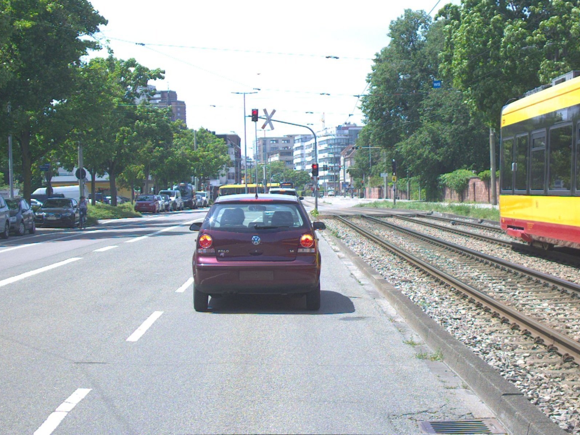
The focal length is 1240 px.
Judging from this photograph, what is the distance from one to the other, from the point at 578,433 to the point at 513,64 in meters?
57.7

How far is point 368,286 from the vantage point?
65.2 ft

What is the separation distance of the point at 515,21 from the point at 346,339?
61.8 metres

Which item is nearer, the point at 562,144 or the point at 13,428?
the point at 13,428

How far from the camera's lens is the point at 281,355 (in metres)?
11.6

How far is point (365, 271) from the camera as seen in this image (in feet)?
76.1

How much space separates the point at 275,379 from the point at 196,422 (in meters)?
2.04

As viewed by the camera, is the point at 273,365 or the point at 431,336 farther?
the point at 431,336

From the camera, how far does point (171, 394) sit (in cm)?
946

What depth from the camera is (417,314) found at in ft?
47.4

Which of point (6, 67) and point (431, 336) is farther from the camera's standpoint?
point (6, 67)

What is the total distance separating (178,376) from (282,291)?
445 cm

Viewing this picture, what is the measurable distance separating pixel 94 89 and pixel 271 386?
56469 millimetres

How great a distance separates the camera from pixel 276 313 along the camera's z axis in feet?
50.3

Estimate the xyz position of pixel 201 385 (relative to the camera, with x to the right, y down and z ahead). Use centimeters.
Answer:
(-70, 132, 983)

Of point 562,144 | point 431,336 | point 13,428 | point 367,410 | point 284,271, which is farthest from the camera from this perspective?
point 562,144

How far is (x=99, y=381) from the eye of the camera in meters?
9.95

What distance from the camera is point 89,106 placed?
69669mm

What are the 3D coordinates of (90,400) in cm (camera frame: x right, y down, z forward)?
(-146, 134, 912)

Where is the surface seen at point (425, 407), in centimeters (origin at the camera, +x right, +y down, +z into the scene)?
(95, 133, 878)

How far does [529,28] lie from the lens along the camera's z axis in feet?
204

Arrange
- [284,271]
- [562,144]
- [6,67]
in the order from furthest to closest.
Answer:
[6,67] > [562,144] > [284,271]

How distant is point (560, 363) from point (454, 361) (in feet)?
3.02
